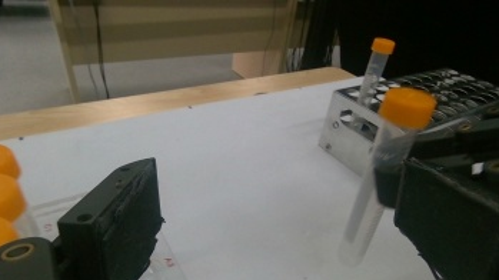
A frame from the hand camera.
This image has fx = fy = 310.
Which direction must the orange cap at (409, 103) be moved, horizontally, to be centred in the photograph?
left
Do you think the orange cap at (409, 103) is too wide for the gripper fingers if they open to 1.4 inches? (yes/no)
no
